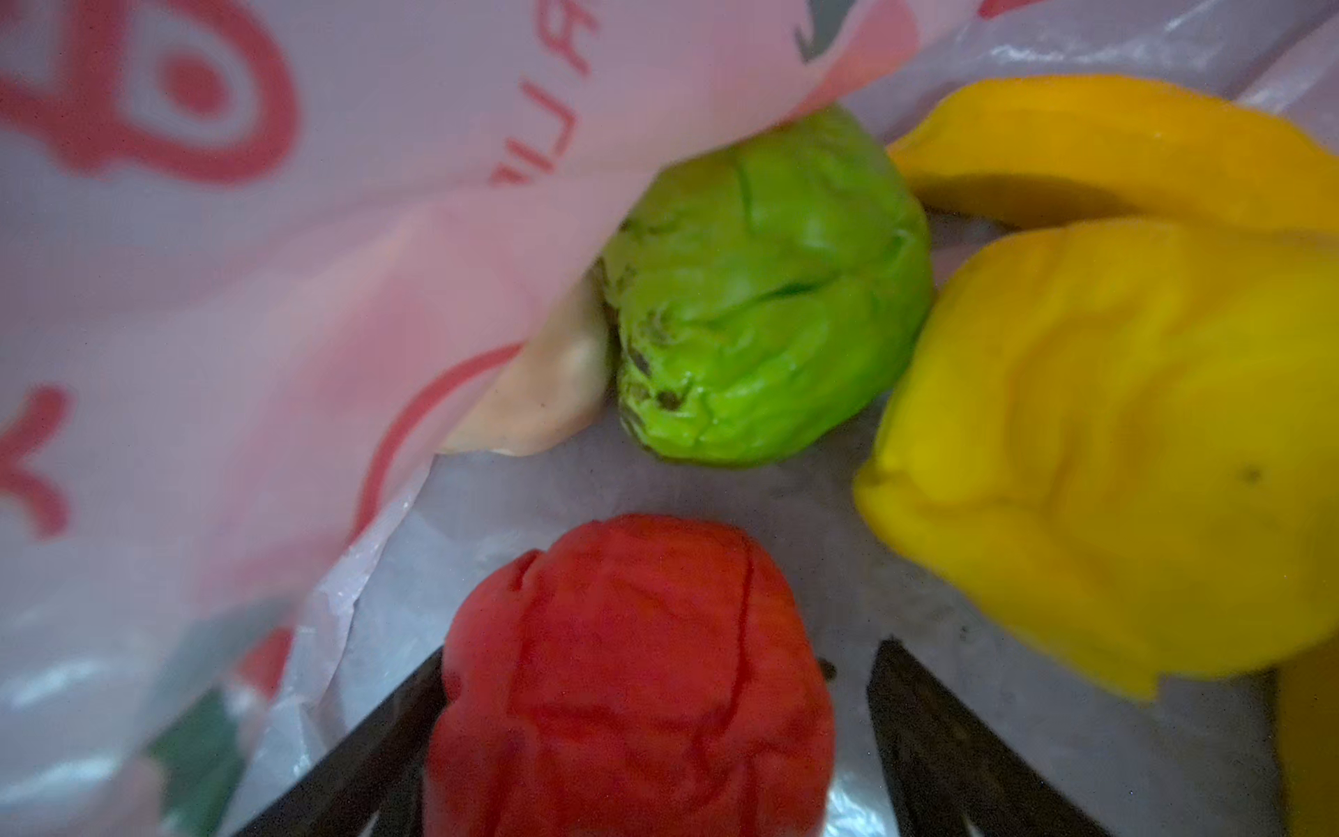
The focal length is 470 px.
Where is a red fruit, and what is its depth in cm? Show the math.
Position in the image: (630, 688)
Endpoints: (443, 675), (822, 675)
Size in pixels = 822 - 443 = 379 px
True size ≈ 6.8 cm
Distance from the camera = focal length × true size / size in pixels = 470 × 6.8 / 379 = 8.4 cm
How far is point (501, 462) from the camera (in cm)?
14.7
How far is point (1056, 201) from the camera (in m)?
0.09
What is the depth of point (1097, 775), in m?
0.10
